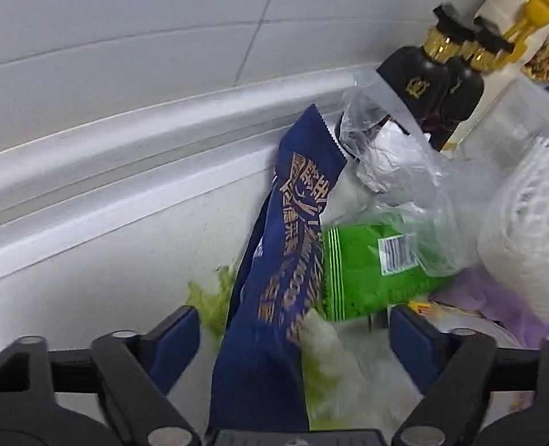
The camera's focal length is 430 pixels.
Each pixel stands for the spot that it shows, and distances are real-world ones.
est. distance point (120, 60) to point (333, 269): 16.6 cm
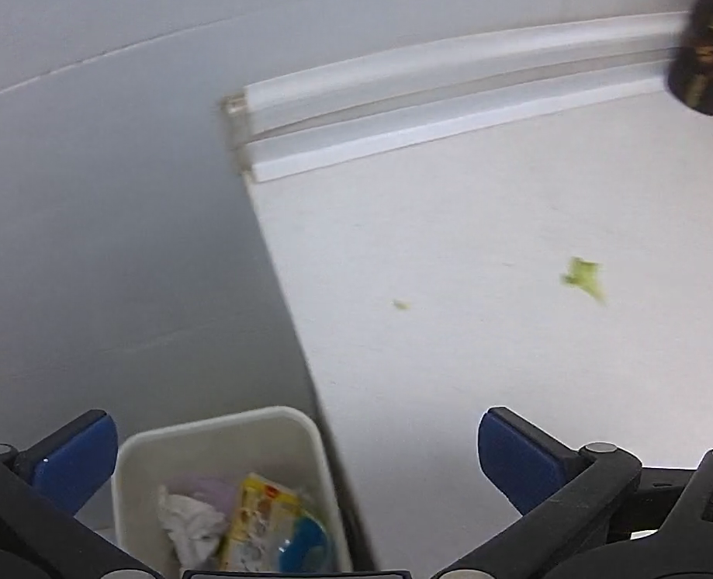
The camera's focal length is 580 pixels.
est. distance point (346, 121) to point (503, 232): 16.2 cm
